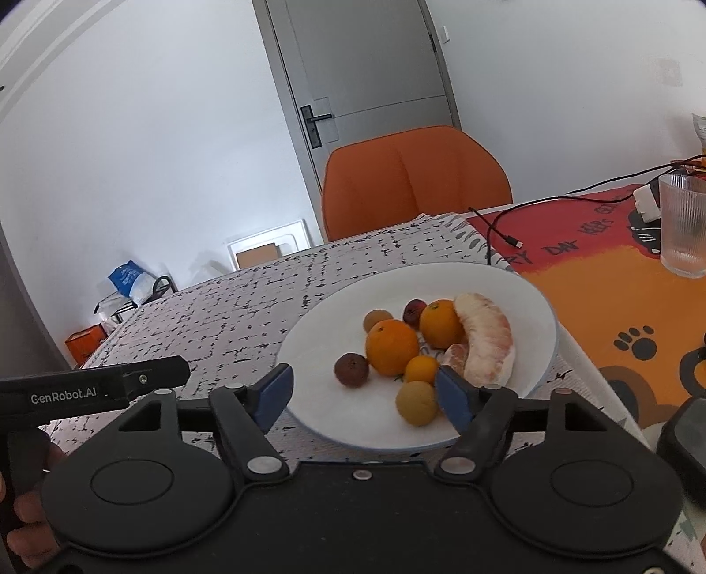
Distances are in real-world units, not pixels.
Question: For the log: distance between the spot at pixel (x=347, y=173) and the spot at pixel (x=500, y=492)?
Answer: 0.782 meters

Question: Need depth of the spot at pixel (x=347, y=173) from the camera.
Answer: 0.758 meters

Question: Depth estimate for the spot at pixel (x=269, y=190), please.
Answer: 1.668 meters

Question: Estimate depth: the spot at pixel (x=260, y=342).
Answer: 0.338 meters

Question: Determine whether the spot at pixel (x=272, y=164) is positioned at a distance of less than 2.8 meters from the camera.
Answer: Yep

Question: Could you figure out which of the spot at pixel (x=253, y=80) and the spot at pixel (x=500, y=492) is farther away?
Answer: The spot at pixel (x=253, y=80)

